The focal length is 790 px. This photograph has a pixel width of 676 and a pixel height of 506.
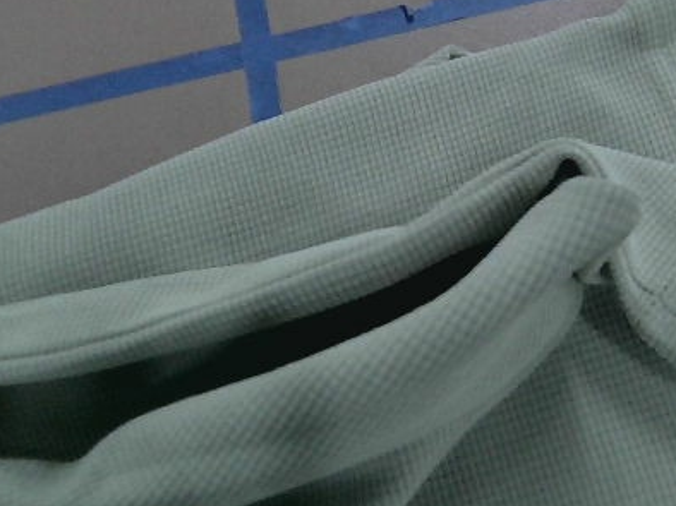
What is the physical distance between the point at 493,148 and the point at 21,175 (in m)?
0.14

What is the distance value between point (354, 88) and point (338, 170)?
0.127ft

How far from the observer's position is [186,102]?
24.7 cm

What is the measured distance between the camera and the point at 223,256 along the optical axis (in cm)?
20.8

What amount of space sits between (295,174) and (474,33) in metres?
0.07

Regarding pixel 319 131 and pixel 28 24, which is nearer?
pixel 319 131

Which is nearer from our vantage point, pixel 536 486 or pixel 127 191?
pixel 536 486

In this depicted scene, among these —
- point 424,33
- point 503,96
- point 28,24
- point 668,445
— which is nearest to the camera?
point 668,445

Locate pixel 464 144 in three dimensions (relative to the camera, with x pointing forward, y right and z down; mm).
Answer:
(211, 34, -29)

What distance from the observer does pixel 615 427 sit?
185mm

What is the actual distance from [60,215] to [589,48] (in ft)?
0.50

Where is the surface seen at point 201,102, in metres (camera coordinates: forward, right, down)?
(0.246, -0.042, -0.046)

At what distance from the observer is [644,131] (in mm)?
210

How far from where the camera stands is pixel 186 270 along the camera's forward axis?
20.7 cm

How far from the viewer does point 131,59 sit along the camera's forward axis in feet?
0.84

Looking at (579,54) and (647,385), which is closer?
(647,385)

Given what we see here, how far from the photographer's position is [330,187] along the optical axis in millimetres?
211

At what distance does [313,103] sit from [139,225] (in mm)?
64

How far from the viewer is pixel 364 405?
0.525 feet

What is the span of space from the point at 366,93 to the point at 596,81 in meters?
0.06

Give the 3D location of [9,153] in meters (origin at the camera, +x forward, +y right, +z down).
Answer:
(0.252, -0.101, -0.031)

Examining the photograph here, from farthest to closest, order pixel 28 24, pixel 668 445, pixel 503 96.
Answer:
1. pixel 28 24
2. pixel 503 96
3. pixel 668 445

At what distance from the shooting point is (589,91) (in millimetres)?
214
